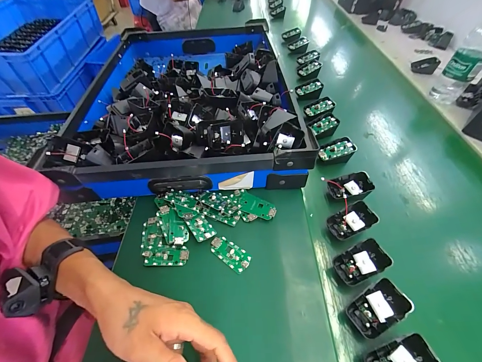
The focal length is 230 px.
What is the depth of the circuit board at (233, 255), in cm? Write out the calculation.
Edges: (213, 239), (247, 267)
Real size: about 6.6 cm
Apparent size = sqrt((247 - 213)^2 + (267 - 239)^2) = 44 px
Distance = focal length * real size / apparent size = 230 * 6.6 / 44 = 34.5 cm
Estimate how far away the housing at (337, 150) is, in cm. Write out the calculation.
Edges: (317, 159), (357, 147)
Real size: about 8.3 cm
Apparent size = sqrt((357 - 317)^2 + (159 - 147)^2) = 42 px
Distance = focal length * real size / apparent size = 230 * 8.3 / 42 = 45.5 cm
